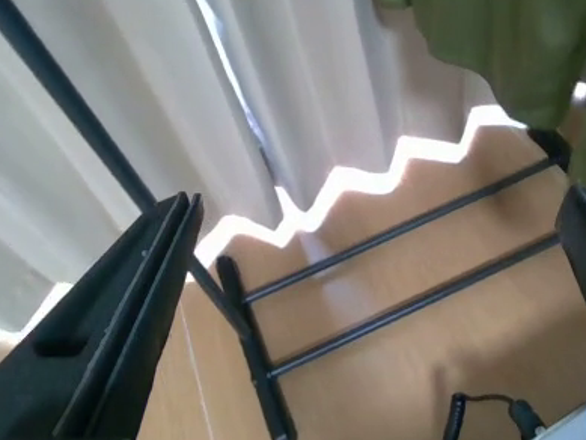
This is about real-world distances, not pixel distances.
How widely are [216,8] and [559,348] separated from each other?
733 mm

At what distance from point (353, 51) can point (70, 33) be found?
400mm

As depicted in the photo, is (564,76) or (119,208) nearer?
(564,76)

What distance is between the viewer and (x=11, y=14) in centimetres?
40.3

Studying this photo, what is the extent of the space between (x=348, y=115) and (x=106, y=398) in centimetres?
84.3

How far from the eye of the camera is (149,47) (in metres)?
0.722

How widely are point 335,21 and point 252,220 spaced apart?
43.4cm

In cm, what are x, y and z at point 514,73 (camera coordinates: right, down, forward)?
(26.3, -17.5, 56.3)

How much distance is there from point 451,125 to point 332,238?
337 mm

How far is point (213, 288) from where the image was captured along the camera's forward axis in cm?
74.0

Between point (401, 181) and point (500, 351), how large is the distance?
40.0 centimetres

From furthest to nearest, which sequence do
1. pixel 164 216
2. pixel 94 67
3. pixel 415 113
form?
pixel 415 113 > pixel 94 67 > pixel 164 216

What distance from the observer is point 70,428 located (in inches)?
3.58

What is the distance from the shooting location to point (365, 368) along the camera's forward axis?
828 mm

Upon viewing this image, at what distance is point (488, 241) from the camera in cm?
90.0

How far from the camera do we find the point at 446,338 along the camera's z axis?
0.819 meters

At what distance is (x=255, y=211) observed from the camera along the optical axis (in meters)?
0.999

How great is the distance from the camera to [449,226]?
36.98 inches

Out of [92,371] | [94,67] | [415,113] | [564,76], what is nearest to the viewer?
[92,371]

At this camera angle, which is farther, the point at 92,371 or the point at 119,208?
the point at 119,208

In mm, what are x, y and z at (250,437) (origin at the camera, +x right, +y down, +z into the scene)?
(-68, 360, 819)

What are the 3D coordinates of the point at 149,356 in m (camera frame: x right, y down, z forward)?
(-0.035, 0.034, 0.126)

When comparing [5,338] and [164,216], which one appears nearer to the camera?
[164,216]
